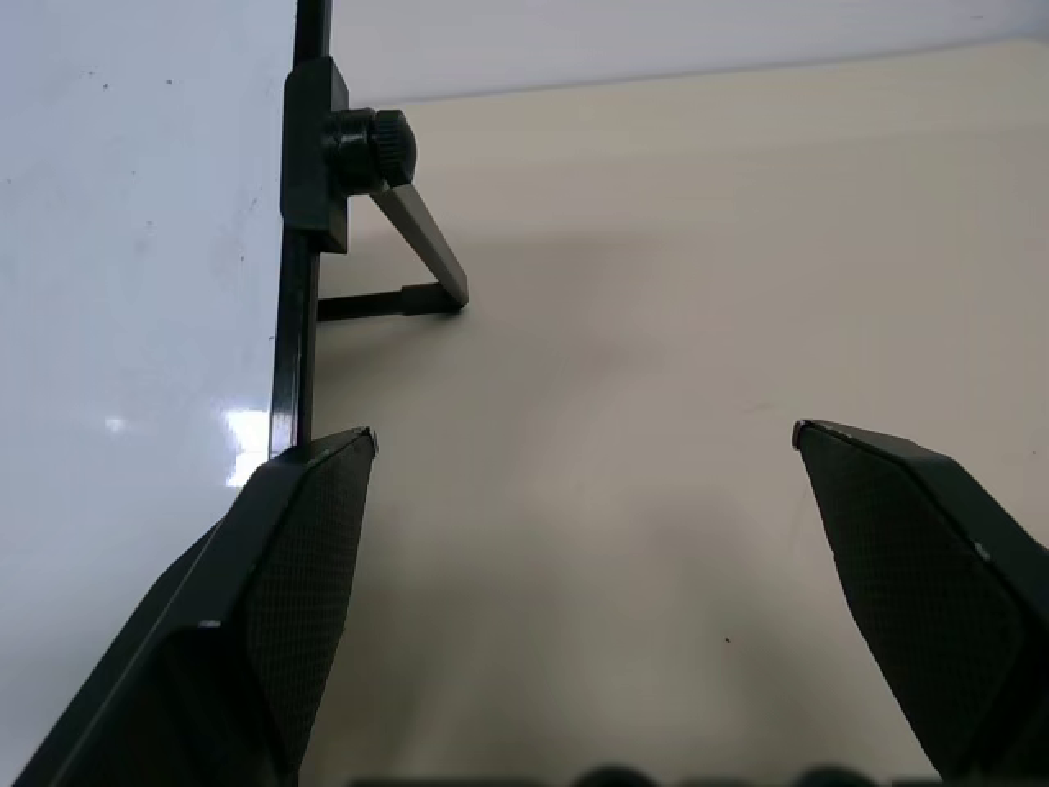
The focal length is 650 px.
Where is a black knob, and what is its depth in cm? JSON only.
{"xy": [369, 146], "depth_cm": 12.5}
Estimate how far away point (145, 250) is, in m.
0.129
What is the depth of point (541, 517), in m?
0.183
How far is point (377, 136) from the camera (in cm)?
12.5
